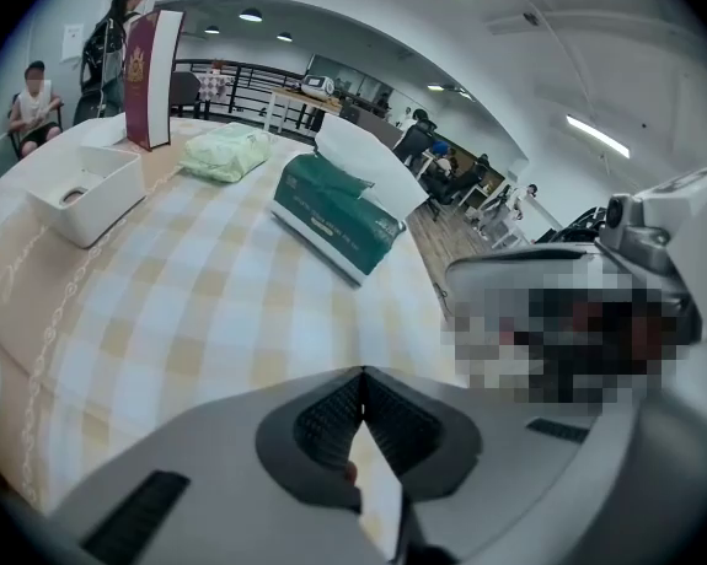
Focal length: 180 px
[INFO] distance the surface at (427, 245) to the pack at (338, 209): 221.2 centimetres
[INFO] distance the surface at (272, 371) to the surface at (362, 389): 8.5 centimetres
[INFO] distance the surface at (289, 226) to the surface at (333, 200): 9.5 centimetres
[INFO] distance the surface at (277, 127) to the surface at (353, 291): 366.5 centimetres
